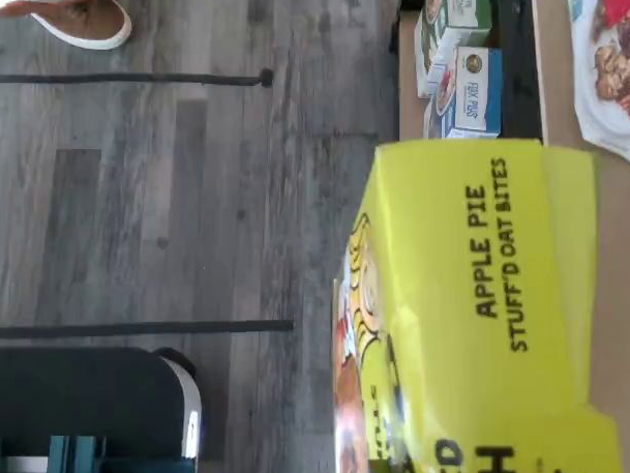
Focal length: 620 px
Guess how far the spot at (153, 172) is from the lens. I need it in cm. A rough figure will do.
About 112 cm.
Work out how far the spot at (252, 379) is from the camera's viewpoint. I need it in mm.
That's 1007 mm.
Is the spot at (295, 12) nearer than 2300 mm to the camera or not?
yes
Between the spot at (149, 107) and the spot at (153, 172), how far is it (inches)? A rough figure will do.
Somewhere around 5 in.
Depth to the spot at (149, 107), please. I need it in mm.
Maybe 1162 mm.
